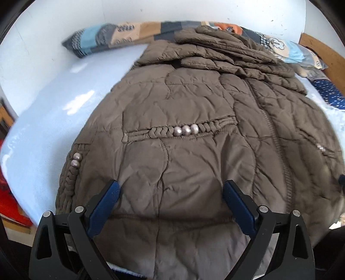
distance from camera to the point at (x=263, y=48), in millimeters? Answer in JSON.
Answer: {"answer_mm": 222}
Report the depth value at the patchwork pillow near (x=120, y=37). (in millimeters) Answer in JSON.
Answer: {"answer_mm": 518}
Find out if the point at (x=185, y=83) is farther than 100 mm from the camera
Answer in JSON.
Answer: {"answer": true}
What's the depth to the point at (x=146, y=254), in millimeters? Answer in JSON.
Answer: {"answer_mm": 76}
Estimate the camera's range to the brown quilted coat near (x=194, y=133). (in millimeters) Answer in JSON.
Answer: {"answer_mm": 140}
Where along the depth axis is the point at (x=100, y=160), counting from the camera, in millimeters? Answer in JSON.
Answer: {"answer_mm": 126}
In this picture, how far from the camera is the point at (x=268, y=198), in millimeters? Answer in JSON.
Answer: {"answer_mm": 95}
